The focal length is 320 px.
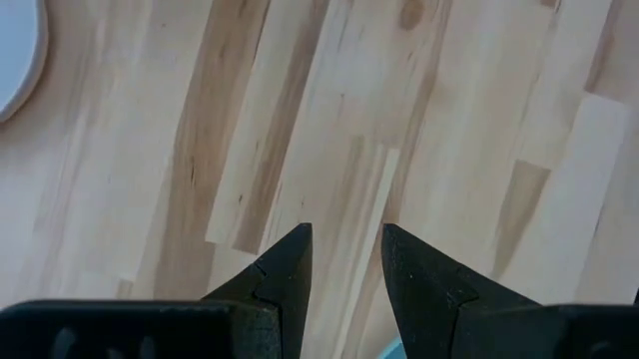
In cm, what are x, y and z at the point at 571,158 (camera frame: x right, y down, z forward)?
(20.9, -2.0, 26.7)

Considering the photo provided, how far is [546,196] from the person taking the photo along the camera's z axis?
0.268 m

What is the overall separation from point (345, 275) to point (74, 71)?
0.269 meters

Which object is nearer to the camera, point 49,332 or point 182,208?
point 49,332

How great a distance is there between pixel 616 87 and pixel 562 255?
0.483 ft

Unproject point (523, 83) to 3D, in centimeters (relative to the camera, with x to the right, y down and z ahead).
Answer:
(16.6, -8.1, 26.3)

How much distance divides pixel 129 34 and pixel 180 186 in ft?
0.413

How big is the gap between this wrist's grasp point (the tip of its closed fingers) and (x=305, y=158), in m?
0.157

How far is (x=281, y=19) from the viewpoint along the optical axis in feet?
0.836

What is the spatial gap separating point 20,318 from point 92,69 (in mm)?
282

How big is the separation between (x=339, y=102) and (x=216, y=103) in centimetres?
9.8

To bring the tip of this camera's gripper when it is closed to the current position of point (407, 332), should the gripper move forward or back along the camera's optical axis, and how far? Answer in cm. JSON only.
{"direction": "back", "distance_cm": 2.3}

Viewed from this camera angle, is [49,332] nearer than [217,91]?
Yes

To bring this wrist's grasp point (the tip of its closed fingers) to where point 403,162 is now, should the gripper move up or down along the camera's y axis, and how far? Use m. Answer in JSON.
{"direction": "up", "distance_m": 0.035}

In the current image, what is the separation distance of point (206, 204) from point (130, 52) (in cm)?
13.4

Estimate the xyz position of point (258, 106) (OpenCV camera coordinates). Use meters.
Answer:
(-0.050, -0.060, 0.257)

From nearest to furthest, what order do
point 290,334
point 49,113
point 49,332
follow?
point 49,332, point 290,334, point 49,113

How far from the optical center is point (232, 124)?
257 millimetres

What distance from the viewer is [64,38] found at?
249 millimetres

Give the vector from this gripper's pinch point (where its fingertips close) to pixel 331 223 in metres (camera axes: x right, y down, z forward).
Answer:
(-0.002, 0.015, 0.153)

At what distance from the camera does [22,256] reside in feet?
0.834

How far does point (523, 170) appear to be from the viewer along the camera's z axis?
10.48 inches

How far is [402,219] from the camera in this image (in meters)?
0.265

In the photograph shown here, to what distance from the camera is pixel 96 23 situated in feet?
0.820

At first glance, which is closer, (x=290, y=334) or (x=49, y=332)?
(x=49, y=332)

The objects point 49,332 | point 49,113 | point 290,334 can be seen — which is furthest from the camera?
point 49,113

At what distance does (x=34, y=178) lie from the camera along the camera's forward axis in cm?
25.2
